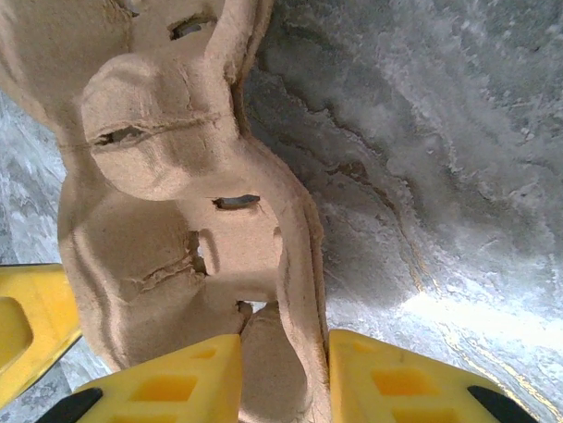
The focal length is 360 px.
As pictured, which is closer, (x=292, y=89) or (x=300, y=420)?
(x=300, y=420)

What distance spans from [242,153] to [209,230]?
2.38 inches

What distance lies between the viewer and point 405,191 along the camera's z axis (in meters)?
0.113

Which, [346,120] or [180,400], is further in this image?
[346,120]

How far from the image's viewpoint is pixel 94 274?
0.120 meters

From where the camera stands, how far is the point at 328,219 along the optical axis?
5.31 inches

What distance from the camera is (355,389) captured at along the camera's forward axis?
63 millimetres

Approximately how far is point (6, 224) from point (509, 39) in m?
0.548

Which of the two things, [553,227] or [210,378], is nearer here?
[210,378]

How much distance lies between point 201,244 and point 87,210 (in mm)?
44

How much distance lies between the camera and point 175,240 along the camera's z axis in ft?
0.454

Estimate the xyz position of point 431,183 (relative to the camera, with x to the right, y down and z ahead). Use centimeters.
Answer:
(4.4, -0.8, 10.7)

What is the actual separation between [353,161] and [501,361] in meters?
0.078

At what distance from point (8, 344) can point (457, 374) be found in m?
0.111

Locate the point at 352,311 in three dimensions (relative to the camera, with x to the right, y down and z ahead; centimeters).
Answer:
(2.8, 3.9, 14.2)

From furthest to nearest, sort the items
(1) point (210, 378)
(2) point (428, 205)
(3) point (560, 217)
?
(2) point (428, 205), (3) point (560, 217), (1) point (210, 378)

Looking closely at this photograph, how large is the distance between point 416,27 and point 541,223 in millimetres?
61

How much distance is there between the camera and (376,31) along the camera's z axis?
102 mm

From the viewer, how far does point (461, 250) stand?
0.108 meters

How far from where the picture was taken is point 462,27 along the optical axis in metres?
0.089

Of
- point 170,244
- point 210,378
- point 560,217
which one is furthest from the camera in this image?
point 170,244

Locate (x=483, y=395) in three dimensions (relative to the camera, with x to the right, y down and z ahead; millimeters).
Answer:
(34, 31, 60)

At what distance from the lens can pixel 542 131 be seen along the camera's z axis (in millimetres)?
86
